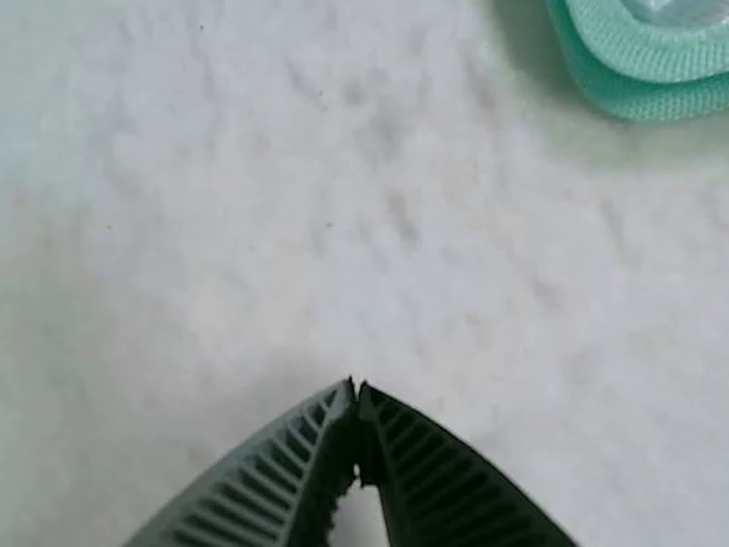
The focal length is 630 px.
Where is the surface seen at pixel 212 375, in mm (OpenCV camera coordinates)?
(-40, 27, 169)

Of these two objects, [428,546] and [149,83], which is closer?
[428,546]

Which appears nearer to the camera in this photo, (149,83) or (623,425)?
(623,425)

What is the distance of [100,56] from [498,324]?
0.461 ft

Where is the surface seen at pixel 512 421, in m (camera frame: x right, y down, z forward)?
(0.036, 0.036, 0.151)

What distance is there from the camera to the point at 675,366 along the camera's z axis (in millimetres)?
145

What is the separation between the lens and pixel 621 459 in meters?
0.143

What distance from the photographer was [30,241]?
0.187 m

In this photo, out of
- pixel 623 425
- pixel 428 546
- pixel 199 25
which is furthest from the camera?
pixel 199 25

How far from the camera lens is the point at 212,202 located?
0.582ft

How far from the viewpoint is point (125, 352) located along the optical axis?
0.175 metres

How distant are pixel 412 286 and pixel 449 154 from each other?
36mm

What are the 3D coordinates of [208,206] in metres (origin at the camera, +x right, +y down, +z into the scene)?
(-0.043, -0.018, 0.178)

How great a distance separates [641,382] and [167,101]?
148mm

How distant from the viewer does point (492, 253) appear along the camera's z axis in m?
0.159

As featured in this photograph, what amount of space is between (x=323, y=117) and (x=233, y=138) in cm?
2.6

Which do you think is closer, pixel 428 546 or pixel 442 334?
pixel 428 546

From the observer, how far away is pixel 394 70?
0.173 meters

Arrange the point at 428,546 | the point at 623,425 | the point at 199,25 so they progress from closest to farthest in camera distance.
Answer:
the point at 428,546, the point at 623,425, the point at 199,25

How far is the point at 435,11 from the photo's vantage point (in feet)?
0.570

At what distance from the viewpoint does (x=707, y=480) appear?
0.139 meters

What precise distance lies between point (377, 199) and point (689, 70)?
3.14 inches
